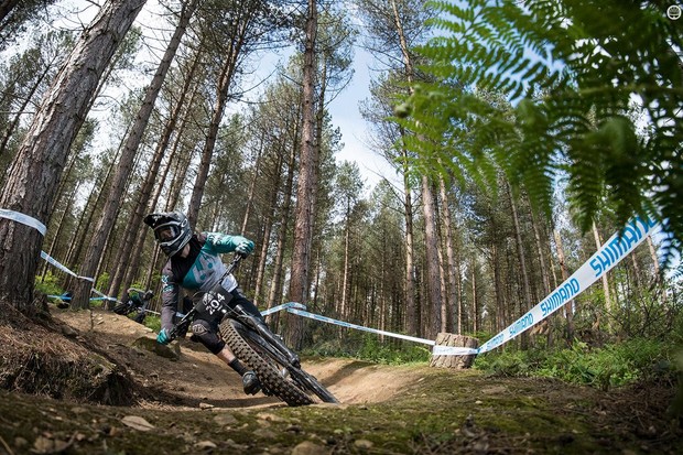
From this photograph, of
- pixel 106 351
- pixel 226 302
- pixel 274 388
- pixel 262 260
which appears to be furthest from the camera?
pixel 262 260

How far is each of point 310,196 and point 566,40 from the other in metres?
7.98

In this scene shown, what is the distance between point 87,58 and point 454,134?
4469 millimetres

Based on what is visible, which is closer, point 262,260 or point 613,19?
point 613,19

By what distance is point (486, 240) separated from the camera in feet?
75.1

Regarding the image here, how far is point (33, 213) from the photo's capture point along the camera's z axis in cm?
374

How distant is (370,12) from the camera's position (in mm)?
14555

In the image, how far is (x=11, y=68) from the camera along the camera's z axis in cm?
2248

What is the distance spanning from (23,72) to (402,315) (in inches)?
1364

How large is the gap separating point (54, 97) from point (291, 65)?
648 inches

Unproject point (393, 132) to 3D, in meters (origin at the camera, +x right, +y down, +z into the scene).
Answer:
(2.23, -4.05, 16.59)

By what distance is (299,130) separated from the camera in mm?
18672

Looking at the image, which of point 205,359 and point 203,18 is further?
point 203,18

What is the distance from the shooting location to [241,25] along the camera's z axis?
1238cm

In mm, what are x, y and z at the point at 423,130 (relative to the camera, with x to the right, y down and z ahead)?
(306, -362, 1450)

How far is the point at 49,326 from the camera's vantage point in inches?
149

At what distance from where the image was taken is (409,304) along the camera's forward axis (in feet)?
48.4

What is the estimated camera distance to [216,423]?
68.7 inches

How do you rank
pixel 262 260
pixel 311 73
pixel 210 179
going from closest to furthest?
1. pixel 311 73
2. pixel 262 260
3. pixel 210 179

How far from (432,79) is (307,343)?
9.34 metres

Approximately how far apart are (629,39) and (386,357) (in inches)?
331

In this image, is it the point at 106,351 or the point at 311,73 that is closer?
the point at 106,351

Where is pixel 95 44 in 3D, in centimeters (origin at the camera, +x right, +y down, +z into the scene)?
(-272, -202, 430)
